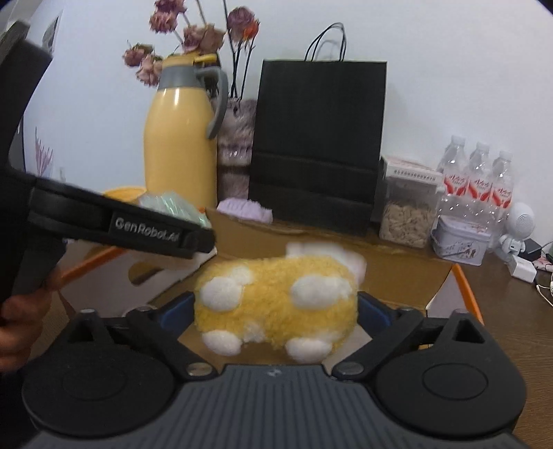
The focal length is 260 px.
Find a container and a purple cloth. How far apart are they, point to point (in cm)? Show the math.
Container: at (458, 240), depth ≈ 37.6 cm
Purple cloth: at (246, 209), depth ≈ 39.8 cm
Offset in the image plane ≈ 37.2 cm
Depth offset = 39.8 - 37.6 = 2.2 cm
Straight-line distance = sqrt(offset in the image plane^2 + depth offset^2) = sqrt(37.2^2 + 2.2^2) = 37.3 cm
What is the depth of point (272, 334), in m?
0.12
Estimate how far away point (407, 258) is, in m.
0.25
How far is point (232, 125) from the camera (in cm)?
49.1
